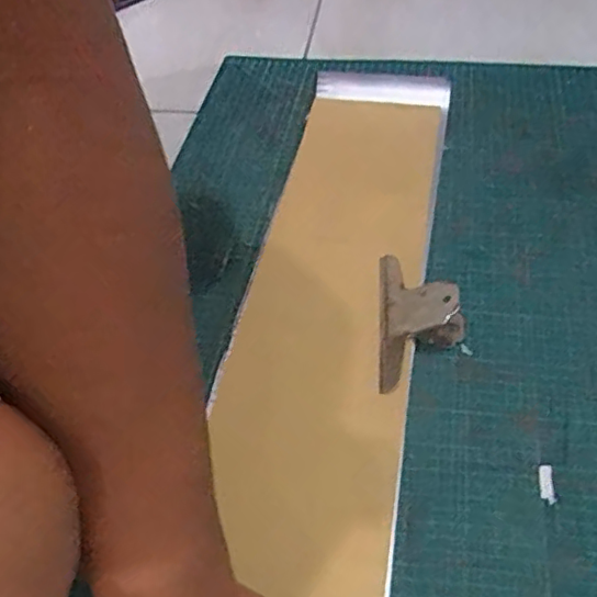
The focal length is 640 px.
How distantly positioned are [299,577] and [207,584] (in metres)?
0.133

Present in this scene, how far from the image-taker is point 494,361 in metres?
0.491

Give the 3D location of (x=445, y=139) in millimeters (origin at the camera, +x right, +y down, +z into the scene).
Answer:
(152, -162, 666)

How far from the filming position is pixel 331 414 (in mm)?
454

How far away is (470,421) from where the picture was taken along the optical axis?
0.458 metres

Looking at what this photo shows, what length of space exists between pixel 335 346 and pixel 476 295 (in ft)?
0.447

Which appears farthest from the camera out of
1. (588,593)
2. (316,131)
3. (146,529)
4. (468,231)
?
(316,131)

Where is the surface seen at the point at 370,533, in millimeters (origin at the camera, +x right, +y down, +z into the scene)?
(46, 150, 392)

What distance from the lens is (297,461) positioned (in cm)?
43.3

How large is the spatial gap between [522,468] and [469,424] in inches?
1.97

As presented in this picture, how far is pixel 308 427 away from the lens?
1.486 feet

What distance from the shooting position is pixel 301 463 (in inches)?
16.98

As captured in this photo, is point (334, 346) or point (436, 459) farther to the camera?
point (334, 346)

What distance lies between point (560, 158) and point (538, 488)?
36.6cm

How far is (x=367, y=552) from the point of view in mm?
386

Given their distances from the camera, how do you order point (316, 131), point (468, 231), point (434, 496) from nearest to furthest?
1. point (434, 496)
2. point (468, 231)
3. point (316, 131)

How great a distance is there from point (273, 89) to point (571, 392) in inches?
19.77

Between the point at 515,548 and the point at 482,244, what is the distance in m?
0.286

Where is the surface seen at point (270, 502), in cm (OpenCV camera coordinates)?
(-1.9, 13.5, 41.6)

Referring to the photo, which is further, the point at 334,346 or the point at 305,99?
the point at 305,99

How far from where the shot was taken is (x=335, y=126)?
702mm

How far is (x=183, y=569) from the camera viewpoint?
0.835 feet

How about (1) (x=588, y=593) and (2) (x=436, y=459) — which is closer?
(1) (x=588, y=593)
